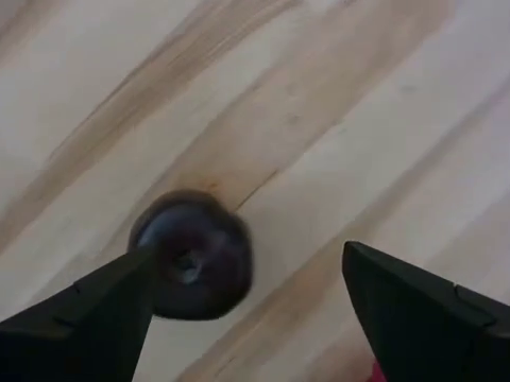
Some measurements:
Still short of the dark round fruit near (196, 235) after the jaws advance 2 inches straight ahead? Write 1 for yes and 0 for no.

0

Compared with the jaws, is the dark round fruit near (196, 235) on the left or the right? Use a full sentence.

With the gripper as reference, the dark round fruit near (196, 235) sits to the left.

